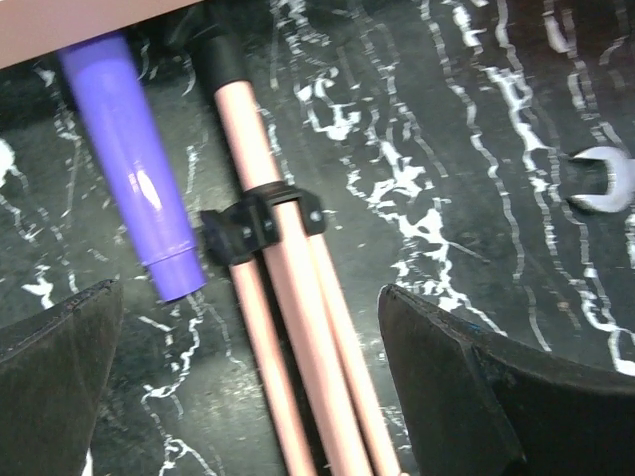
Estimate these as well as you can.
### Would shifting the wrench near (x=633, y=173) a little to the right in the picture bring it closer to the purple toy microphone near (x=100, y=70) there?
No.

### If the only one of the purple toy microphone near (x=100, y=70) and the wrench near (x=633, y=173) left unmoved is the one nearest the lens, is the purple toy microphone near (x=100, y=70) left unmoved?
Yes.

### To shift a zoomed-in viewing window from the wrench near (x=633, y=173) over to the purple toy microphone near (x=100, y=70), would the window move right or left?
Left.

